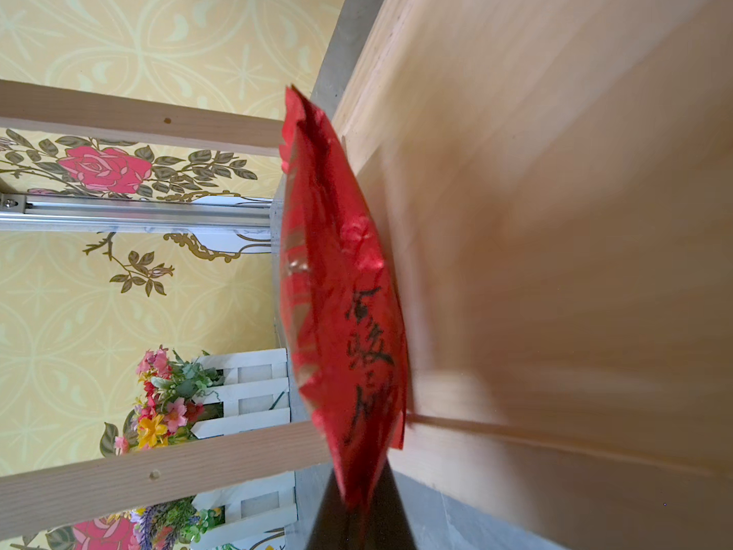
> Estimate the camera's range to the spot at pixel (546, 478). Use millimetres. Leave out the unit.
85
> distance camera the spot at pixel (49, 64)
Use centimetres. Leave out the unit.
31.2
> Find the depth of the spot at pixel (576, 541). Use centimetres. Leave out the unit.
7.9
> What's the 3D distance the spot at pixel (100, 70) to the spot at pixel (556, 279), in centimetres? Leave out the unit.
43.3
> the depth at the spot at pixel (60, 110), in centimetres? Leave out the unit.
16.4
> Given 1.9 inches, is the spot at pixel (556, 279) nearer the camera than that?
no
